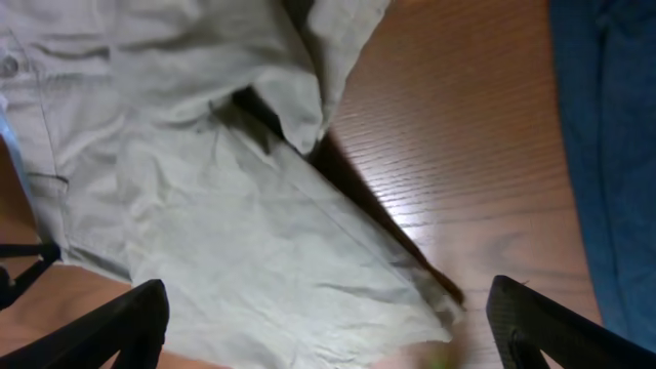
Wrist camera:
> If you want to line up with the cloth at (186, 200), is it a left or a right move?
left
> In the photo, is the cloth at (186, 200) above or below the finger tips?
above
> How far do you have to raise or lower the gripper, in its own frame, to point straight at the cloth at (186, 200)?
6.6cm down
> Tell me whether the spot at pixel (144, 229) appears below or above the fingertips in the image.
above
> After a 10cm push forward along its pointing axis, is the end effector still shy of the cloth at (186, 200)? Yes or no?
yes
